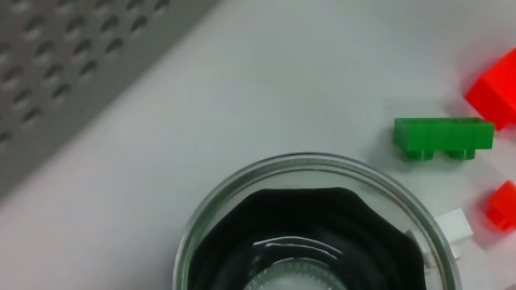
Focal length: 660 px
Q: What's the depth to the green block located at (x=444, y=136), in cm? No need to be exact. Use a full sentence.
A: The distance from the camera to the green block located at (x=444, y=136) is 22 centimetres.
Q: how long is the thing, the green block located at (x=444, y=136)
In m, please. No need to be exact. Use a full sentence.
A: The longest side of the green block located at (x=444, y=136) is approximately 0.03 metres.
